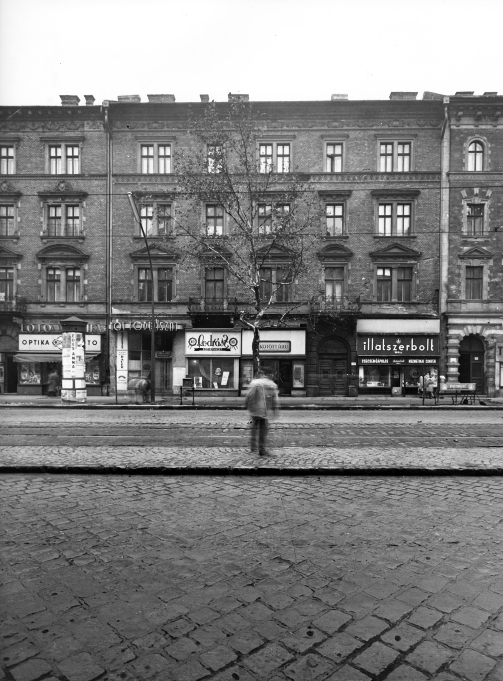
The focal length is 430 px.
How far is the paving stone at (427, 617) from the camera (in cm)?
297.7
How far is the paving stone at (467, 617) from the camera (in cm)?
298.2
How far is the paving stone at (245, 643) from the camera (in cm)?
271.3
